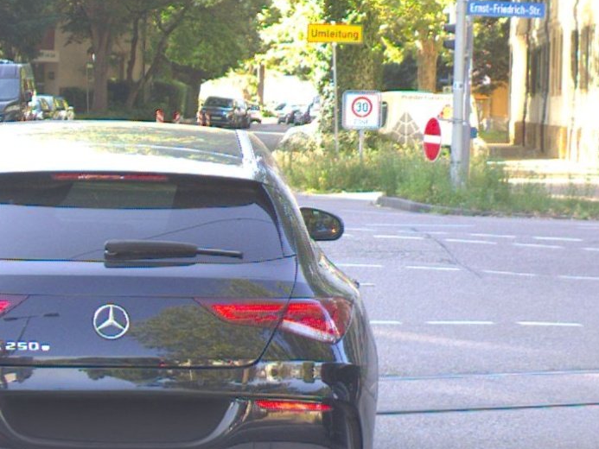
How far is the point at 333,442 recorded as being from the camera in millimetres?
8938

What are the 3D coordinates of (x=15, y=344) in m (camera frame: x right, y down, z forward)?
(-0.84, 0.35, 8.76)

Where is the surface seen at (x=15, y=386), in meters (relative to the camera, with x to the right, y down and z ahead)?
(-0.84, 0.48, 8.83)

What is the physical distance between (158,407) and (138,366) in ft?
0.45

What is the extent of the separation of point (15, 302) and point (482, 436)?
5330 millimetres

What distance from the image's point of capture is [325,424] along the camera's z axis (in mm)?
8912

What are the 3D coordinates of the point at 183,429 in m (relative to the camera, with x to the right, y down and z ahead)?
(-0.34, 0.61, 8.87)

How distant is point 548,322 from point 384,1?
132 feet

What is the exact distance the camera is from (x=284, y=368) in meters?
8.80

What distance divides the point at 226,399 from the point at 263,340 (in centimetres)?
20

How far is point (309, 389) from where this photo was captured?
886cm

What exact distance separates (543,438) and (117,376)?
17.4ft

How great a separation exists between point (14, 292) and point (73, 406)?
0.40m

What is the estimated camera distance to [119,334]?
8.79 m

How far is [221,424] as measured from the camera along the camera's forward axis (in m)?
8.82

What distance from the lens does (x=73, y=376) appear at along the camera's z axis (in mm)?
8674

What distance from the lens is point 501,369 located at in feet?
56.5

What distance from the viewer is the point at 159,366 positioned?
28.9 ft
